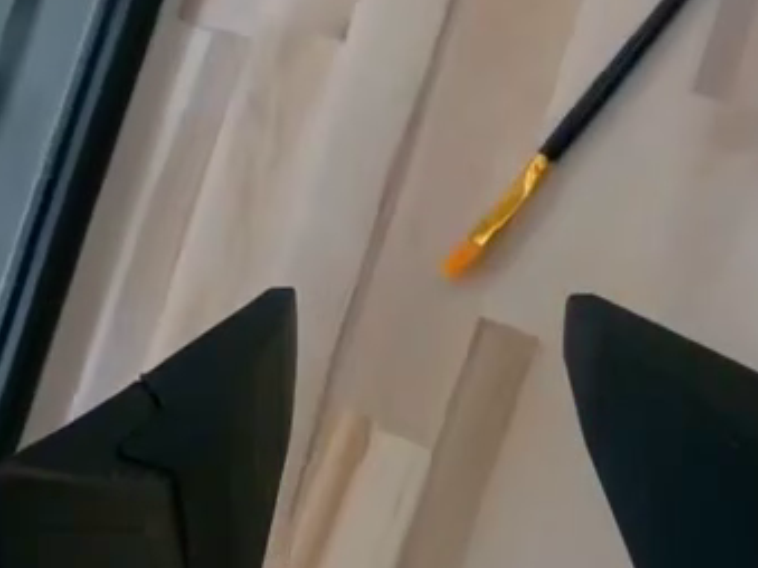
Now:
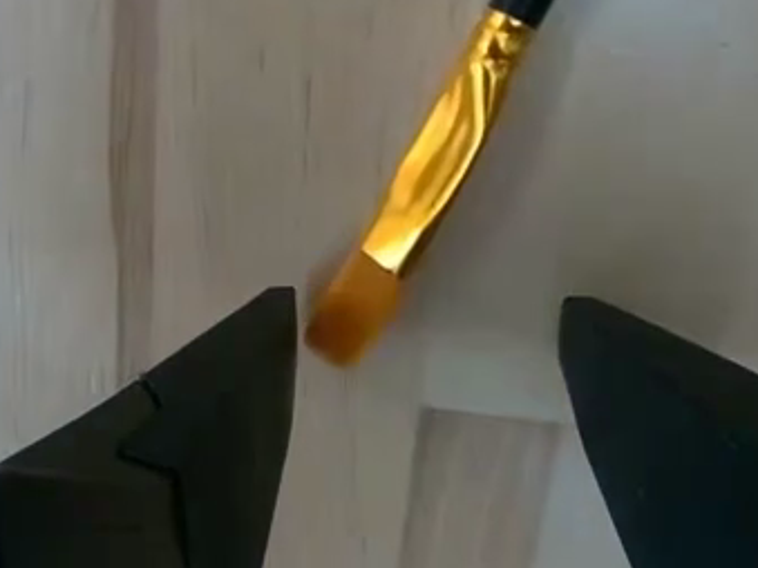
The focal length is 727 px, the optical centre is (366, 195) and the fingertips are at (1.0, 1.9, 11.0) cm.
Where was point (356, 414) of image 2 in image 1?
[446, 313]
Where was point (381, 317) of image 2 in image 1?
[472, 265]
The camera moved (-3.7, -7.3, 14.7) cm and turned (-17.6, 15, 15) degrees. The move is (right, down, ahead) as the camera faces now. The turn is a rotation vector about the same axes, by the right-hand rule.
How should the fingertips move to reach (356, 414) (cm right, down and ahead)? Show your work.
In image 1: (446, 313)
Lens distortion: small
With the camera's turn undone = (446, 313) rotated by (17.6, -15, -15) degrees = (254, 90)
Disparity in y = 90 − 414 = -324 px
Pixels from centre = 90 − 195 = -105 px
Depth = (focal length × move down − pixels from centre × move ahead) ÷ disparity = (727 × (-7.3) − (-105) × 14.7) ÷ (-324) = (-5307.1 − (-1543.5)) ÷ (-324) = -3763.6 ÷ (-324) = 11.6 cm
Right of the camera = (x − centre x) × depth ÷ focal length = (356 − 366) × 11.6 ÷ 727 = -0.2 cm
Down from the camera = (y − centre y) × depth ÷ focal length = (414 − 195) × 11.6 ÷ 727 = 3.5 cm
From the fingertips = (right, down, depth) − fingertips = (-0.2, 3.5, 11.6) − (1.0, 1.9, 11.0) = (-1.2, 1.6, 0.6) cm
Between the fingers? maybe
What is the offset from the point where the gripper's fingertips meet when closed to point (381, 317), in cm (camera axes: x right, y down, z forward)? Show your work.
In image 1: (472, 265)
Lens distortion: small
With the camera's turn undone = (472, 265) rotated by (17.6, -15, -15) degrees = (266, 35)
Disparity in y = 35 − 317 = -282 px
Pixels from centre = 35 − 195 = -160 px
Depth = (focal length × move down − pixels from centre × move ahead) ÷ disparity = (727 × (-7.3) − (-160) × 14.7) ÷ (-282) = (-5307.1 − (-2352)) ÷ (-282) = -2955.1 ÷ (-282) = 10.5 cm
Right of the camera = (x − centre x) × depth ÷ focal length = (381 − 366) × 10.5 ÷ 727 = 0.2 cm
Down from the camera = (y − centre y) × depth ÷ focal length = (317 − 195) × 10.5 ÷ 727 = 1.8 cm
From the fingertips = (right, down, depth) − fingertips = (0.2, 1.8, 10.5) − (1.0, 1.9, 11.0) = (-0.8, -0.1, -0.5) cm
Between the fingers? yes
